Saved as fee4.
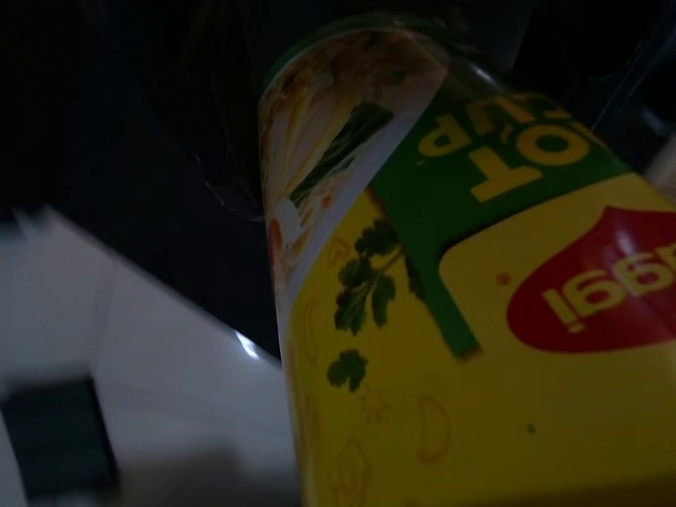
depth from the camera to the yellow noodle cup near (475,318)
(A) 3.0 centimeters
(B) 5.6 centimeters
(B) 5.6 centimeters

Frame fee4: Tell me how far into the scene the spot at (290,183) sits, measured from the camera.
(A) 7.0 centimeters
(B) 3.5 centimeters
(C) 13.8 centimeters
(A) 7.0 centimeters

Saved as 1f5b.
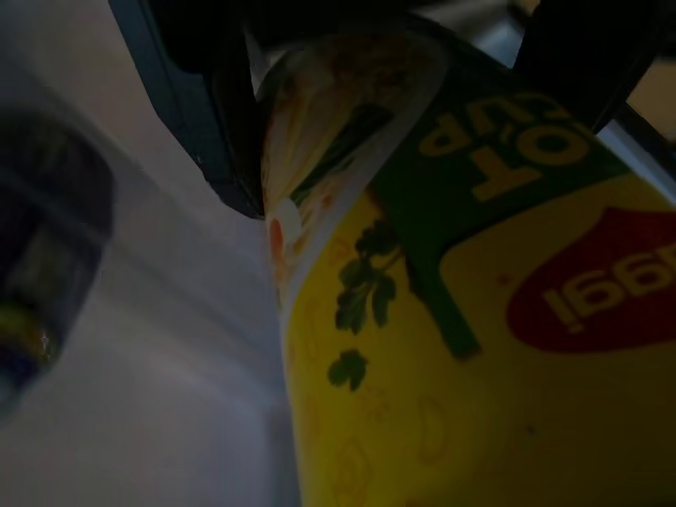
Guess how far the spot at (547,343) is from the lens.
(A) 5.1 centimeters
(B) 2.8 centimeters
(A) 5.1 centimeters

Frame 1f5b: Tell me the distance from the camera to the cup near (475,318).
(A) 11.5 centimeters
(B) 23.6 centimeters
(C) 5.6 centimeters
(C) 5.6 centimeters

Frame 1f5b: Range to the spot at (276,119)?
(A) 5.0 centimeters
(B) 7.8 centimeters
(B) 7.8 centimeters

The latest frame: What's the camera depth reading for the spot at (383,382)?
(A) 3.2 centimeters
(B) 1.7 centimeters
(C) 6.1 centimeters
(C) 6.1 centimeters

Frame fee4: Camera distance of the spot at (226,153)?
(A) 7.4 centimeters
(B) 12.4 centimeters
(A) 7.4 centimeters

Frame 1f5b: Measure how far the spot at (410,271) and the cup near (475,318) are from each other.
1.2 centimeters.

